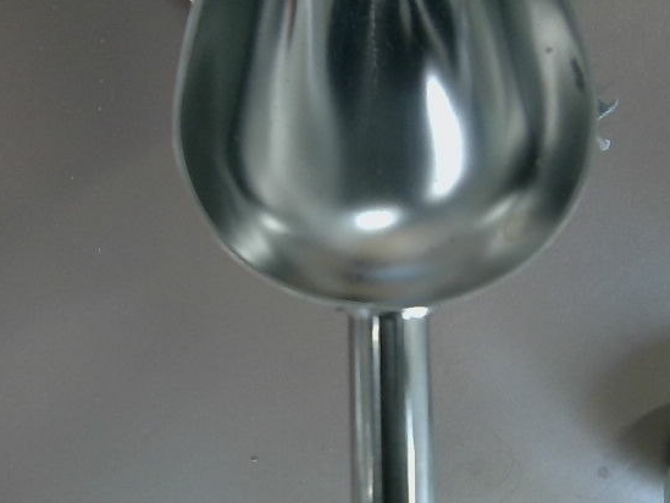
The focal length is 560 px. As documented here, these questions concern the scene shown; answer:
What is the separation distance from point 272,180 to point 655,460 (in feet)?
1.434

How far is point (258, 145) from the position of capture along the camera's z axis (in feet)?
0.418

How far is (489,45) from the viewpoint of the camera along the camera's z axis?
0.453 feet

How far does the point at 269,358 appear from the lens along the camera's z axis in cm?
35.9

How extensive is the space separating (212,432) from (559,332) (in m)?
0.241

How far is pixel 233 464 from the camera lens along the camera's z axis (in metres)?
0.389

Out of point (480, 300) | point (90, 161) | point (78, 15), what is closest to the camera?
point (78, 15)

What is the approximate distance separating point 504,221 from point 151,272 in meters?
0.246

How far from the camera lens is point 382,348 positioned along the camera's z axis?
107mm

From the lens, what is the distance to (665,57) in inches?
12.19

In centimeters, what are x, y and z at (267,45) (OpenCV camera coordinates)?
(-1.5, -4.7, 13.1)

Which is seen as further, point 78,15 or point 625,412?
point 625,412

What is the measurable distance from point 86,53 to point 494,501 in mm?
406

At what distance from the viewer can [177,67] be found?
0.289m

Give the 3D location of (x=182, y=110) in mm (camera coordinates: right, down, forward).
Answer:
(-39, -36, 144)

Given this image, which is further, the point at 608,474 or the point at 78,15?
the point at 608,474

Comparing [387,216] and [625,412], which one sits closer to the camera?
[387,216]

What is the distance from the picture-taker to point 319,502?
0.410 meters

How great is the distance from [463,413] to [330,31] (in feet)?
1.063

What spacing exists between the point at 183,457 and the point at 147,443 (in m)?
0.026

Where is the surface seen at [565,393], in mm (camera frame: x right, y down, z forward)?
(162, 100, 394)

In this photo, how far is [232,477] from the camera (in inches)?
15.50

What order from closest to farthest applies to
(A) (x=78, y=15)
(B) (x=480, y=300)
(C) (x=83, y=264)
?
(A) (x=78, y=15) < (C) (x=83, y=264) < (B) (x=480, y=300)
